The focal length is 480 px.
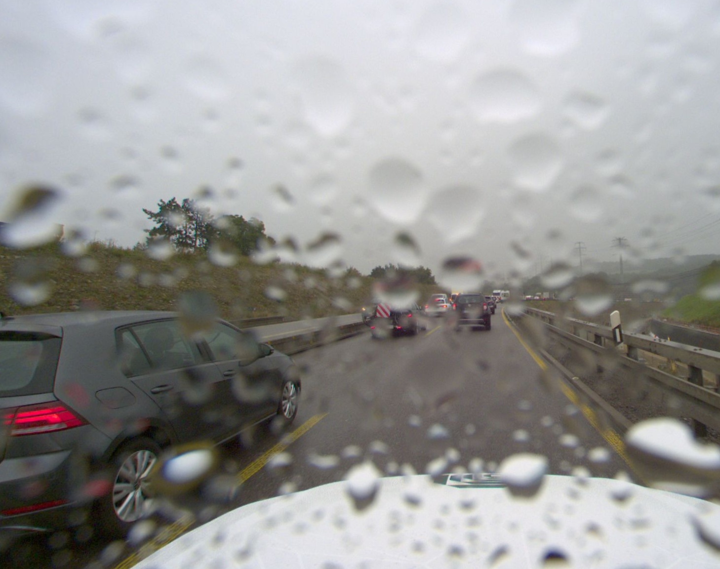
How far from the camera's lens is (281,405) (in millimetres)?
5914

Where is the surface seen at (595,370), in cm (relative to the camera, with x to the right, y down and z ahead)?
(327, 118, 612)

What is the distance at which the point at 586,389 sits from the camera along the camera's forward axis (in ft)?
20.8

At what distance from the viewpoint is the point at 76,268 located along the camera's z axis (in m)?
33.1

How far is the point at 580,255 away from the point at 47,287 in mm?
29111

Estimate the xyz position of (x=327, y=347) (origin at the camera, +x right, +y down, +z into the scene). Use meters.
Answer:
(-0.83, 1.90, 15.09)

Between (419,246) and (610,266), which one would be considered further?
(419,246)

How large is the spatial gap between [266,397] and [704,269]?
571 centimetres

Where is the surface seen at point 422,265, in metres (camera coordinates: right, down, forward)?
(2.37, -0.68, 17.15)

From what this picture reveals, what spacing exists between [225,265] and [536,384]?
49238 millimetres

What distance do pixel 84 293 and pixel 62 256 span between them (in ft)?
18.1

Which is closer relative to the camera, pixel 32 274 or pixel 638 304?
pixel 638 304

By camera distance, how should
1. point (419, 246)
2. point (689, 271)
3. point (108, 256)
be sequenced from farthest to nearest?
point (108, 256) > point (419, 246) > point (689, 271)

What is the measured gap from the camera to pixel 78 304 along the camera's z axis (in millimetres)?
28954

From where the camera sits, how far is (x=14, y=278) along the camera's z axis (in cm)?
2837

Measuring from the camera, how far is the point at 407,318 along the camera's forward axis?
1736cm

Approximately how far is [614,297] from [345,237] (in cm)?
1196

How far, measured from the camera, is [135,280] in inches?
1438

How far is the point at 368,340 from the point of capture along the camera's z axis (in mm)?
17322

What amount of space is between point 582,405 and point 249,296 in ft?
140

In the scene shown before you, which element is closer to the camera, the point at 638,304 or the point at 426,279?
the point at 638,304

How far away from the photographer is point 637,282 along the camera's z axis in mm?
5971

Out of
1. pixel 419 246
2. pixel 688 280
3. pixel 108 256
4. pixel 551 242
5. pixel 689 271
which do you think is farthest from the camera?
pixel 108 256
